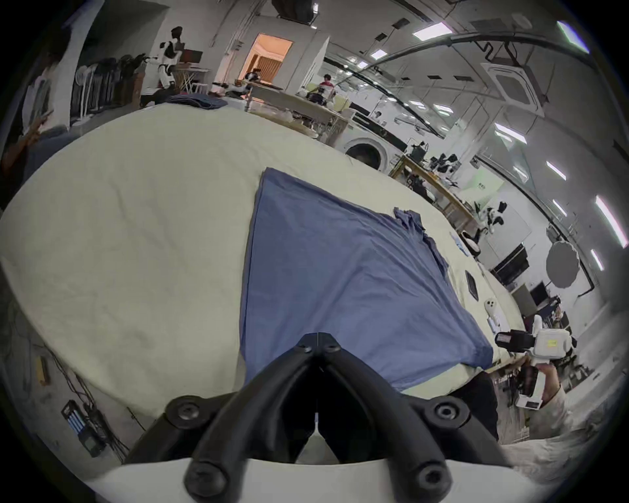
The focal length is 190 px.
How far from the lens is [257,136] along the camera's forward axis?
1.880 feet

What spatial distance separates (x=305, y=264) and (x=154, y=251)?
21.9 cm

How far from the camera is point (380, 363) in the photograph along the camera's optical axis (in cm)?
23.3

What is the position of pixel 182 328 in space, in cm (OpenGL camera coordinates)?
(-13.5, -7.8, -14.9)

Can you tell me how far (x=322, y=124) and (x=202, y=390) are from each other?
1.948m

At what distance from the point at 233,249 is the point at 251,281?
2.12 inches

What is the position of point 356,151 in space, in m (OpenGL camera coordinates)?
(0.371, 0.908, -1.493)

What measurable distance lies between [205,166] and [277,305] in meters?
0.323

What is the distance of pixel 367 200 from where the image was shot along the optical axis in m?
0.604

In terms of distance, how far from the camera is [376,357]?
0.784ft

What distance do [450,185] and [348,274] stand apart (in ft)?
16.998

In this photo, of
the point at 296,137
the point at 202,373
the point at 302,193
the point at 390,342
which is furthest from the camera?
the point at 296,137

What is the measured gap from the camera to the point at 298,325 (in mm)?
223

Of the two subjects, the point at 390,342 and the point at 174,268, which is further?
the point at 390,342

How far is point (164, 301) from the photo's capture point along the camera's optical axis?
0.153 metres

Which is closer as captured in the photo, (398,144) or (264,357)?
(264,357)

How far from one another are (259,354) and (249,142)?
575mm

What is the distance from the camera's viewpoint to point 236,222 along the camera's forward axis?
275mm

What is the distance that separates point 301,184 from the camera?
42.9 centimetres

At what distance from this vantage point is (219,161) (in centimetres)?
35.5

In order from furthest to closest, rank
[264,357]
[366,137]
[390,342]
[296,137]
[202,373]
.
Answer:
[366,137]
[296,137]
[390,342]
[264,357]
[202,373]

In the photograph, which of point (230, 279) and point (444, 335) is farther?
point (444, 335)

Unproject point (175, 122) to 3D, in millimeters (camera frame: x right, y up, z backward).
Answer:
(-445, 415, -390)
